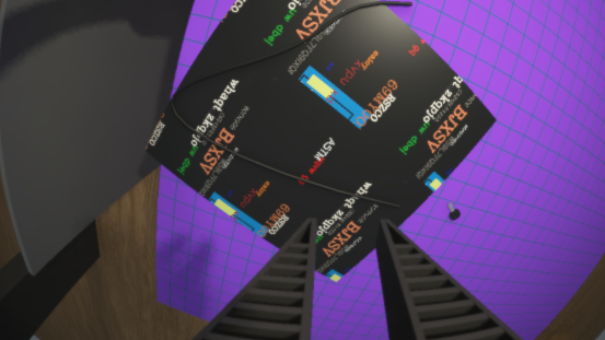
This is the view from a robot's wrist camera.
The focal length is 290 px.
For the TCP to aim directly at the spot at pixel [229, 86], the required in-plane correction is 5 inches to the left and 0 inches up.
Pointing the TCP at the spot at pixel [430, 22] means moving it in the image up.
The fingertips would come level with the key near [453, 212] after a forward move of 11 inches.
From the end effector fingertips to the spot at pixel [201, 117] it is 13 inches.
